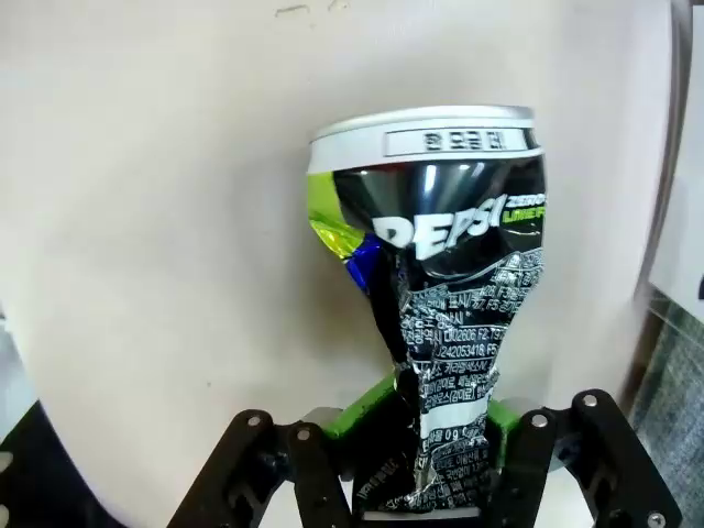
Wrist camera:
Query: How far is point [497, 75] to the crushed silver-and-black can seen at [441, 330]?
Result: Around 8.0 centimetres.
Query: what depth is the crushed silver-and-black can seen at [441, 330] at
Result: Around 8.7 centimetres.
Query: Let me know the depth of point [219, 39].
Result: Around 10.5 centimetres.
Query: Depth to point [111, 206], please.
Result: Around 12.9 centimetres.
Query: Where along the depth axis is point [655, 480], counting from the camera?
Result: Around 6.2 centimetres.
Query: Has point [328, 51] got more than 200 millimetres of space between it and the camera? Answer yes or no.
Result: No.
